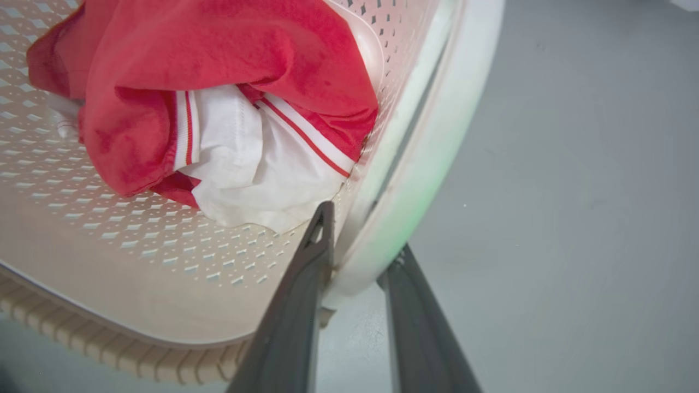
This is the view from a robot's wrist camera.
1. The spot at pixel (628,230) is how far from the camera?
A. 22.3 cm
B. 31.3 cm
B.
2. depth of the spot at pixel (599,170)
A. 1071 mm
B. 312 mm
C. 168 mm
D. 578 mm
B.
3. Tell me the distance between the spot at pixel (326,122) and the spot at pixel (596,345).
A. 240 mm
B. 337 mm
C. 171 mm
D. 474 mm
B.
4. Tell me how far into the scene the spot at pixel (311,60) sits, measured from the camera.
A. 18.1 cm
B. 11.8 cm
A.
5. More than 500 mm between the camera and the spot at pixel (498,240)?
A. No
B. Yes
A.
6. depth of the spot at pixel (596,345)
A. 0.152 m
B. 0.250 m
B.
